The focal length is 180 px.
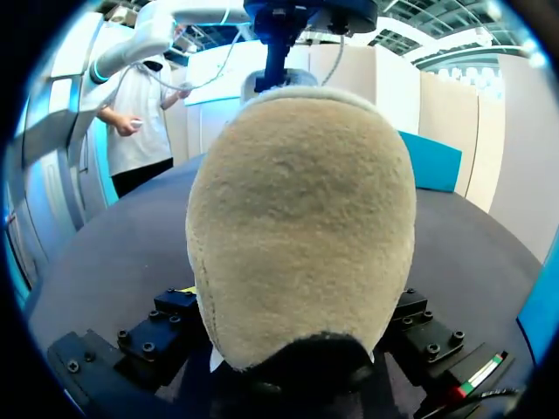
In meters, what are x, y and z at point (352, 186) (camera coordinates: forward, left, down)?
(0.043, -0.015, -0.007)

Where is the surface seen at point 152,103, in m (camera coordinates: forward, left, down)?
(0.600, 0.706, -0.566)

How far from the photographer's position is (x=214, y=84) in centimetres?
139.9

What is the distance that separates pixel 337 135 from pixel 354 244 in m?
0.028

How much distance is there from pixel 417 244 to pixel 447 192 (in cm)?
41.0

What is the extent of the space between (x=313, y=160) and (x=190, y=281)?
148 millimetres

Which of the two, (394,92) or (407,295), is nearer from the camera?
(407,295)

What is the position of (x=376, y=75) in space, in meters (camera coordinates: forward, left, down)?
(1.213, -0.796, -1.304)

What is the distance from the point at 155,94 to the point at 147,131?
206mm

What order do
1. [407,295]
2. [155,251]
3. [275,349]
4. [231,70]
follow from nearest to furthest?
1. [275,349]
2. [407,295]
3. [155,251]
4. [231,70]

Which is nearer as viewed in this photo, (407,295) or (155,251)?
(407,295)

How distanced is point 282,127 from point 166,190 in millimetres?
396

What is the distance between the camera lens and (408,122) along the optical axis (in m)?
1.559

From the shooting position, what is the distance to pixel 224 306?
4.5 cm

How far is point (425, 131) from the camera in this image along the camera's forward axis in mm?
1579

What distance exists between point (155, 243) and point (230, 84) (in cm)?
187.1

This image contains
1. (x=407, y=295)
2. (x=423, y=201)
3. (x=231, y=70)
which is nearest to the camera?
(x=407, y=295)

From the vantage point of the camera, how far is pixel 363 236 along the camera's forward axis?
45 mm

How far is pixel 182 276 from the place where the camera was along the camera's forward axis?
5.44 inches

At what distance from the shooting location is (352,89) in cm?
141.2

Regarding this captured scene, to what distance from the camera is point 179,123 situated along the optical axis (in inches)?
63.86

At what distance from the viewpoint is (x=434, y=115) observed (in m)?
1.371

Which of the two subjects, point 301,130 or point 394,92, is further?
point 394,92
